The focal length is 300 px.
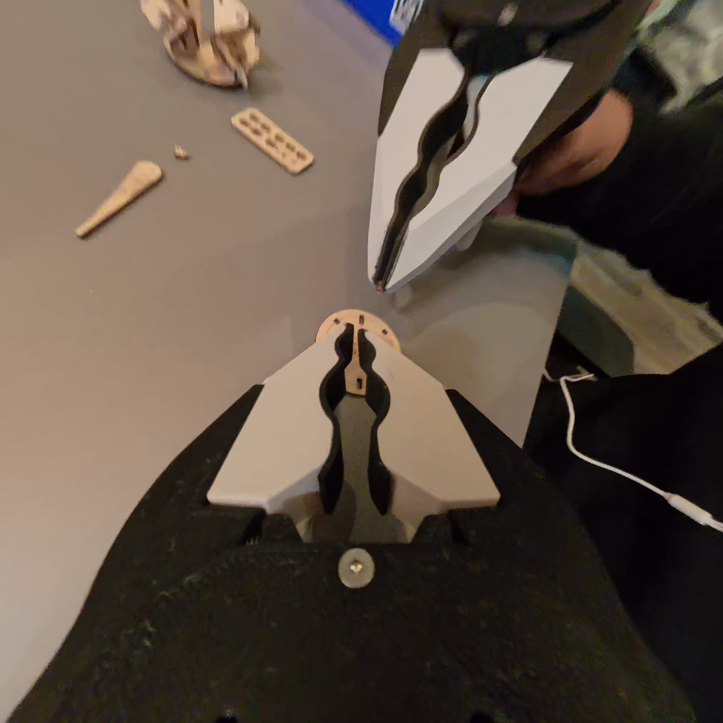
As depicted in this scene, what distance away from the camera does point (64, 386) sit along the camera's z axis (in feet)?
0.40

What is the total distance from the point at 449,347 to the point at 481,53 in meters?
0.14

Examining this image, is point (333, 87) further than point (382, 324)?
Yes

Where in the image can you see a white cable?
(688, 510)

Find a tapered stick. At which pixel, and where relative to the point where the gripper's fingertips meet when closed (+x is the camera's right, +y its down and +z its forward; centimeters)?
(121, 197), offset (-12.2, -6.9, 0.2)

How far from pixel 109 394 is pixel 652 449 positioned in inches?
11.41

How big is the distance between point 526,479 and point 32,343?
0.596 feet

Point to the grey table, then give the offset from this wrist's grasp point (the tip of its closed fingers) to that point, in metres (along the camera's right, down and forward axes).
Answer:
(156, 313), offset (-0.097, -0.009, -0.009)

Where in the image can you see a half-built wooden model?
[211,43]

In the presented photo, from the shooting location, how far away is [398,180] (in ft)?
0.41

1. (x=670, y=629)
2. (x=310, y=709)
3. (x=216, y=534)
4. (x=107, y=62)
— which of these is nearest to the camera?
(x=310, y=709)

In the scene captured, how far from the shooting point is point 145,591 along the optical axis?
5.1cm

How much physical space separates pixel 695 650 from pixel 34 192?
358 mm

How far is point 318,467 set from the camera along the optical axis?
0.07 m

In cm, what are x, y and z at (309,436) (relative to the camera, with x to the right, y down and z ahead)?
(-1.4, 2.0, 7.9)

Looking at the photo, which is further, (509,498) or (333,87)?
(333,87)

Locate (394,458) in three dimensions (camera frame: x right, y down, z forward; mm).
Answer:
(8, 24, 73)

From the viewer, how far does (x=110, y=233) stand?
149 millimetres

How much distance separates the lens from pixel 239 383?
14.7 centimetres

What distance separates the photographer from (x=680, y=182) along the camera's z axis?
0.662 ft

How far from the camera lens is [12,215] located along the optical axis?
0.446 feet

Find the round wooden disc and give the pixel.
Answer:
(375, 322)
